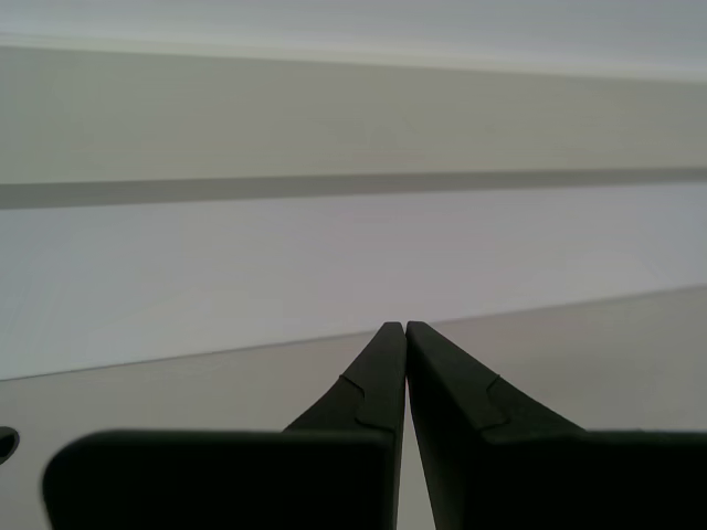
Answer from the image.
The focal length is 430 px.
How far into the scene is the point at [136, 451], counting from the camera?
~3.3cm

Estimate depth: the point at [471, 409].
~6.2cm

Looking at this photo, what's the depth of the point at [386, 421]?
~5.8cm

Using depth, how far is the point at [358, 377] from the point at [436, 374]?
~1.4cm

